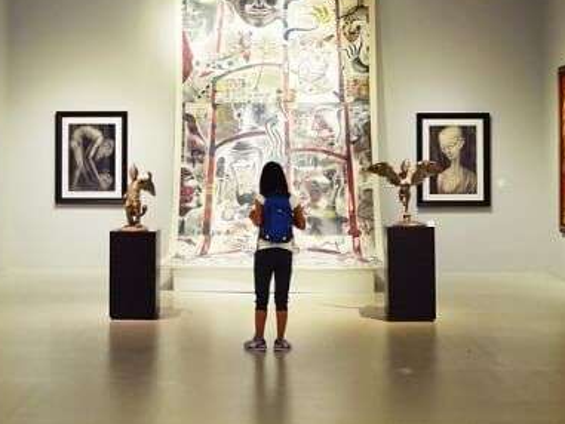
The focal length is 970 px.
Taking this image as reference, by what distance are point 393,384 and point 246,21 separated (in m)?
12.1

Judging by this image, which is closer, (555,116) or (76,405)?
(76,405)

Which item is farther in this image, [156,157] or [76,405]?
[156,157]

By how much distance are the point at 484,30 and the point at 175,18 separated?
244 inches

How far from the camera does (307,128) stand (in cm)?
1923

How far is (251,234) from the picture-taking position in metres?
18.4

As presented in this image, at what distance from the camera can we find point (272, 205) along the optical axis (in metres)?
10.4

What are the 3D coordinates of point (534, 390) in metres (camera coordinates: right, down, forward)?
(2.26, 1.60, 8.81)

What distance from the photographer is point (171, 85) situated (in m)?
19.7

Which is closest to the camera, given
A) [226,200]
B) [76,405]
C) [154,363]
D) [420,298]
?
[76,405]

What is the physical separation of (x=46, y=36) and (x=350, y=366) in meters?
12.4

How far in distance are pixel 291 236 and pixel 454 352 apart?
86.8 inches

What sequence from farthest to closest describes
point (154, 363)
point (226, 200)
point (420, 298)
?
point (226, 200), point (420, 298), point (154, 363)

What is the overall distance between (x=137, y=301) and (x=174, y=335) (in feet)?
4.69

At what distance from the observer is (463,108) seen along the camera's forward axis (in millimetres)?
19779

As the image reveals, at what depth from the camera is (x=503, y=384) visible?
9.05 meters

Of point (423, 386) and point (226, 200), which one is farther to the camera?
point (226, 200)

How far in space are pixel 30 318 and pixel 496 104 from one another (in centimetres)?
1086

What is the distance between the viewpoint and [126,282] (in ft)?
42.7

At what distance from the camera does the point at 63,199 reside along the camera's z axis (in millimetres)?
19556

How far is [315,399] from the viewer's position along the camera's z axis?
834cm

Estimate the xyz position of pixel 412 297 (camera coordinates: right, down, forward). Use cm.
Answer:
(173, 114, 1303)

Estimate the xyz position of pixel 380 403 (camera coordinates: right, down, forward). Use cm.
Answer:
(82, 162, 821)
